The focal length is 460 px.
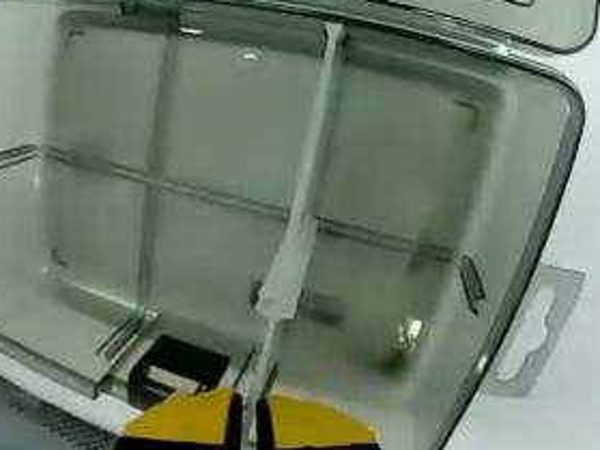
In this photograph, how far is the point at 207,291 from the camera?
15.5 cm

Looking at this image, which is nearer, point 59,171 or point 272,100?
point 272,100

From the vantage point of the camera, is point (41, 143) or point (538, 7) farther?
point (41, 143)

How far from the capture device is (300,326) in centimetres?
15.3

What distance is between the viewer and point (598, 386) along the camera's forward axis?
0.472 ft

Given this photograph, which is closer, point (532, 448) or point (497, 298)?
point (497, 298)

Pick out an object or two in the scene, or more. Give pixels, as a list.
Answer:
- clear divider [302, 203]

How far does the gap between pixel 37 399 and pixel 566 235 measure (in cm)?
26.3

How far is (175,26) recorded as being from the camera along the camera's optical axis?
0.13 m

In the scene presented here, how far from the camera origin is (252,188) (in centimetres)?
13.9

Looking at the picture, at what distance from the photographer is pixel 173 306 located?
16.0cm

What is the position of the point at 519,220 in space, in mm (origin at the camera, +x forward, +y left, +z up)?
(90, -47, 0)

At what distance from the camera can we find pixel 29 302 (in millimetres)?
149

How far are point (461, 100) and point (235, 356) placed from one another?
0.11 metres

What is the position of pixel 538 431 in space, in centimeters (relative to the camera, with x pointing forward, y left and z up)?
(15.4, -9.9, -8.5)

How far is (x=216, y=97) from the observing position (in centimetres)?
13.2

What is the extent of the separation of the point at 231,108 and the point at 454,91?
0.07m

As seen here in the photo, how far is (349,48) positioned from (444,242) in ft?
0.21
